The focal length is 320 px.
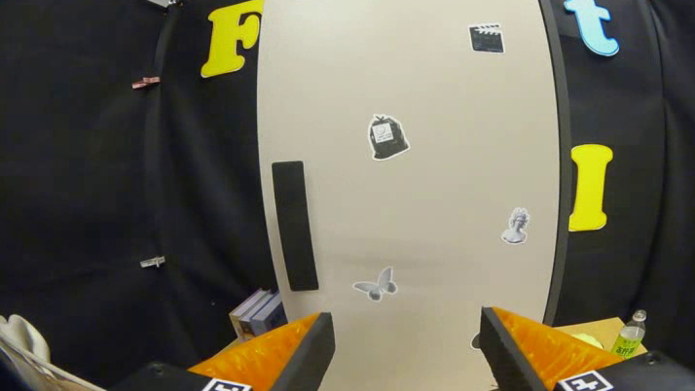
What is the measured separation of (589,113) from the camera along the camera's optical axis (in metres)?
0.687

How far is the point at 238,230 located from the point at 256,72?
1.719ft

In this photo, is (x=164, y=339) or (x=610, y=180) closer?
(x=610, y=180)

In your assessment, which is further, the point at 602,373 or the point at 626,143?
the point at 626,143

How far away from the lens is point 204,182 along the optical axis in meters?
0.903

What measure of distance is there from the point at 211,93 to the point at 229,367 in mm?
978

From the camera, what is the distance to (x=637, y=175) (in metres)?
0.673

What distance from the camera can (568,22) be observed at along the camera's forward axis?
25.26 inches

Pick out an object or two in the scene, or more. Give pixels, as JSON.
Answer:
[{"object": "butterfly", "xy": [376, 286]}, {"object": "clapperboard", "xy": [487, 38]}]

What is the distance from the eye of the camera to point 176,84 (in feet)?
2.955

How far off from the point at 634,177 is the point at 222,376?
1.087 meters

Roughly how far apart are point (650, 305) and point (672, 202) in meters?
0.430

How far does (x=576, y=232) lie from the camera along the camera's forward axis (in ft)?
2.485

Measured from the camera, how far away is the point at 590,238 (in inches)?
29.51

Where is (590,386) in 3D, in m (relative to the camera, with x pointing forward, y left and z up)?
(0.051, -0.061, -0.062)

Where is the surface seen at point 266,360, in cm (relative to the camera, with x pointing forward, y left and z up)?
(10.1, 3.3, -6.9)

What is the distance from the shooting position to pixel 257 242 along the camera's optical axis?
90.0 cm
